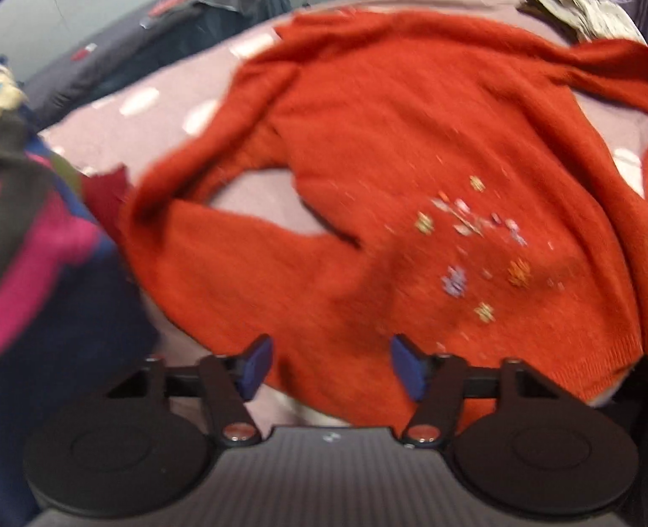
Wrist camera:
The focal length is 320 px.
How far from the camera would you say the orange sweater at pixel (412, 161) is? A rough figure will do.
24 cm
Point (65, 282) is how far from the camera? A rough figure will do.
10 cm
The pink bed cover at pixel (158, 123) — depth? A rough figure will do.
35 cm
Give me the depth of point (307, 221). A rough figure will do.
24 cm
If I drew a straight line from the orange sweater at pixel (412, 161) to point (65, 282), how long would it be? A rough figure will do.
25 cm
